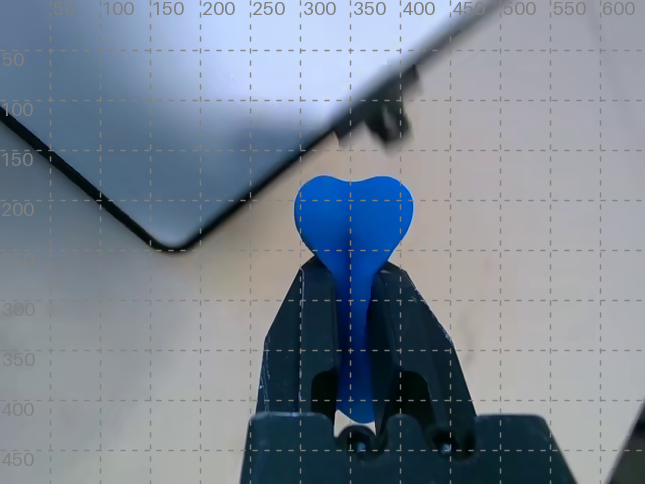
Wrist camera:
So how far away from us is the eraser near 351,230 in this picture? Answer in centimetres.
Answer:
Approx. 10.7 centimetres
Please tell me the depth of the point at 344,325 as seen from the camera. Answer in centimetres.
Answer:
Approx. 10.8 centimetres
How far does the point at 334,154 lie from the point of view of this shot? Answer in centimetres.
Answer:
Approx. 21.1 centimetres
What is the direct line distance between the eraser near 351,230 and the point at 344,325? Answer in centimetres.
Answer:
Approx. 2.6 centimetres
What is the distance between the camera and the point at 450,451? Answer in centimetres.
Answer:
Approx. 6.3 centimetres
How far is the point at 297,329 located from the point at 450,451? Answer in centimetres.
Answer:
Approx. 3.9 centimetres
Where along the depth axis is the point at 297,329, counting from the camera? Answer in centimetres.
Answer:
Approx. 8.9 centimetres
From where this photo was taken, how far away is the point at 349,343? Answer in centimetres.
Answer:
Approx. 10.9 centimetres
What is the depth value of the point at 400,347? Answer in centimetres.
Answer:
Approx. 8.4 centimetres
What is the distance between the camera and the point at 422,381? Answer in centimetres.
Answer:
Approx. 7.6 centimetres
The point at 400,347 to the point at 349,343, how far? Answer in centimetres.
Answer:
Approx. 2.7 centimetres
